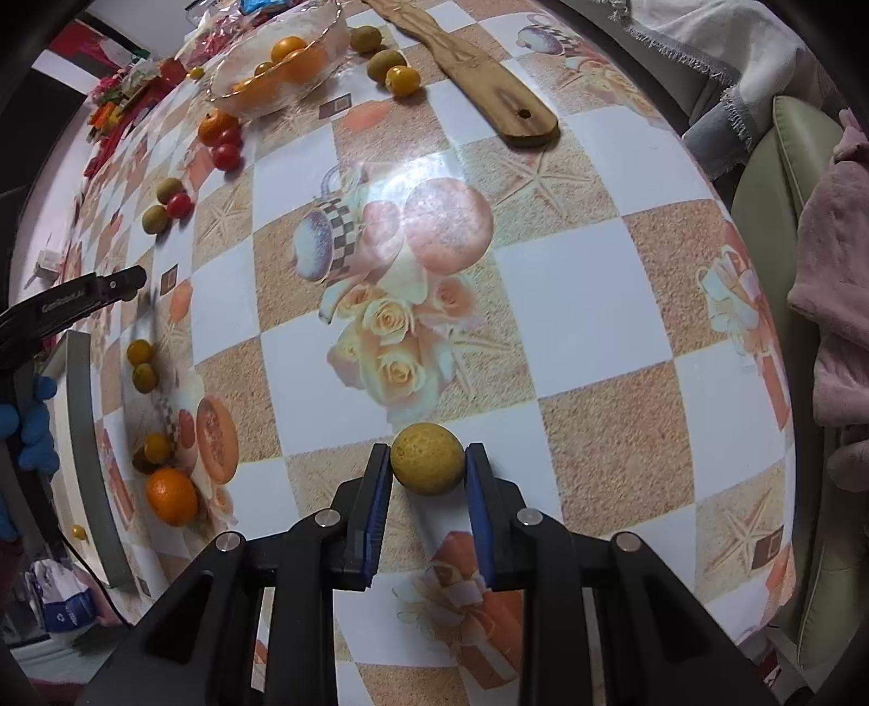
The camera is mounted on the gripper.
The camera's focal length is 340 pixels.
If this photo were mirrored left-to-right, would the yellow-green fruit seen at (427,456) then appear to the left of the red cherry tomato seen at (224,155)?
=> yes
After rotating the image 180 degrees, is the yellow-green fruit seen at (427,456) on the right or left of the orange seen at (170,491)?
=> left
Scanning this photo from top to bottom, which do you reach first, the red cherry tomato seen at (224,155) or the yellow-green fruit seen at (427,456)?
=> the red cherry tomato
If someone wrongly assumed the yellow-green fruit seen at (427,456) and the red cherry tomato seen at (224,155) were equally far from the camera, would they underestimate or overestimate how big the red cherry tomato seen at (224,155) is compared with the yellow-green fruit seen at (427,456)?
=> underestimate
